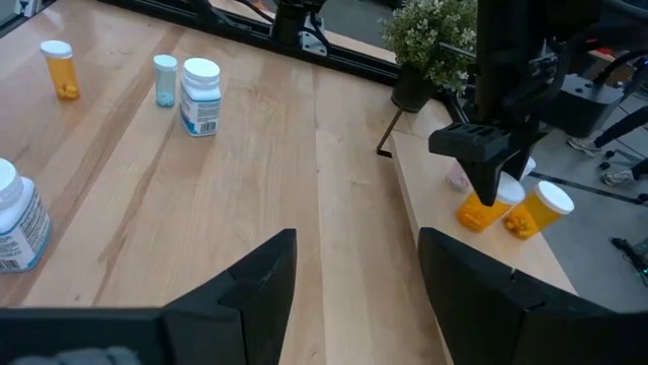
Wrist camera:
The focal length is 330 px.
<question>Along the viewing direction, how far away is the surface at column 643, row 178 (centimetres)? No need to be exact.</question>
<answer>Estimated at 288 centimetres.</answer>
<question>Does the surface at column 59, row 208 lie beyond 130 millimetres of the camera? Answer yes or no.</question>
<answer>yes</answer>
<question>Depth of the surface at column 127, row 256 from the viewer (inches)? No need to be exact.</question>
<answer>The camera is 11 inches from the surface at column 127, row 256.</answer>
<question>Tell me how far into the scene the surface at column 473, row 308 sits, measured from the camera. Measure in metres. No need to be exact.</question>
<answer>That's 0.07 metres.</answer>
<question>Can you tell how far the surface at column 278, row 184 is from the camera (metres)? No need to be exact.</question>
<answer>The camera is 0.40 metres from the surface at column 278, row 184.</answer>
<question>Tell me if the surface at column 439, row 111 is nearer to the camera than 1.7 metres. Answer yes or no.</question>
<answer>yes</answer>
